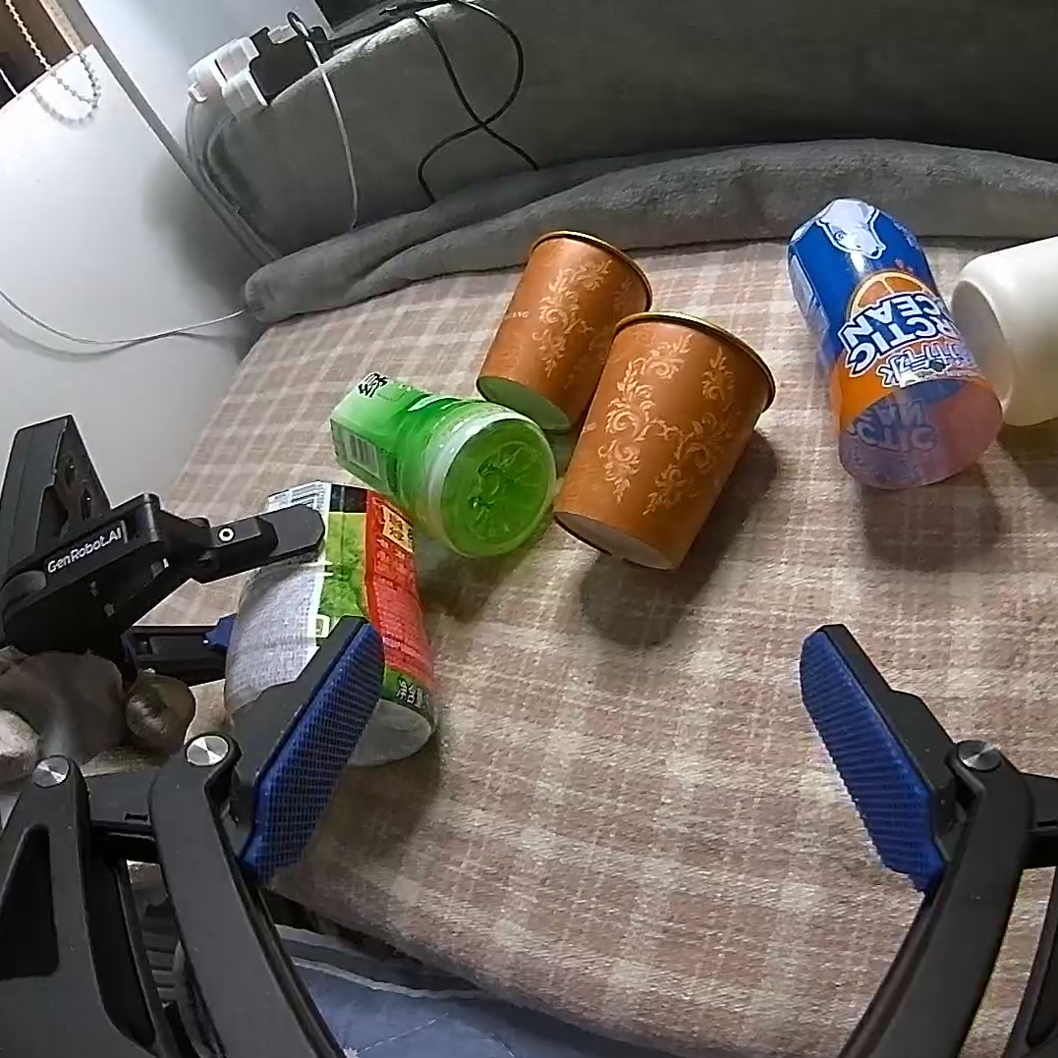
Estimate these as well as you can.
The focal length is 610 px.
How wide do my fingers need to spread to hold the green bottle cup? Reply in plain English.
Probably around 0.057 m.
Estimate the true distance between the grey blanket roll at column 739, row 194 and the green bottle cup at column 472, row 469. Reply in plain English.
0.228 m or so.
Which is the closer of the two, the green bottle cup or the grey blanket roll at column 739, row 194? Reply in plain English.
I'd say the green bottle cup.
